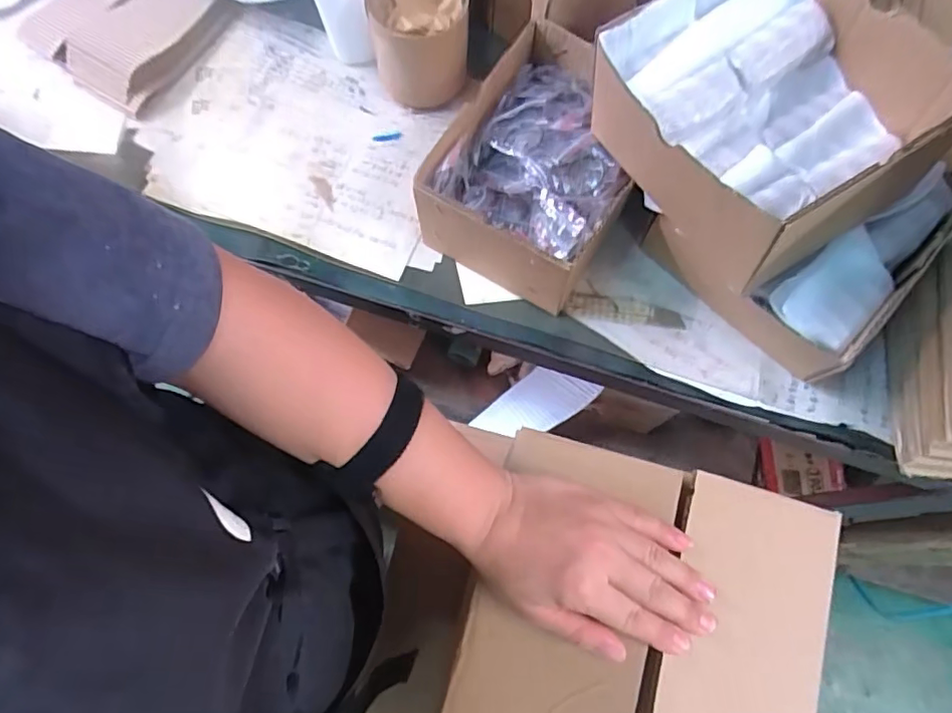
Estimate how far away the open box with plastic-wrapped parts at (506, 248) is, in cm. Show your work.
Edges: (593, 46), (465, 267)
Physical size ≈ 23.1 cm
Size in pixels = sqrt((593 - 465)^2 + (267 - 46)^2) = 255 px
Focal length ≈ 570 px
Depth = focal length * physical size / size in pixels = 570 * 23.1 / 255 = 51.6 cm
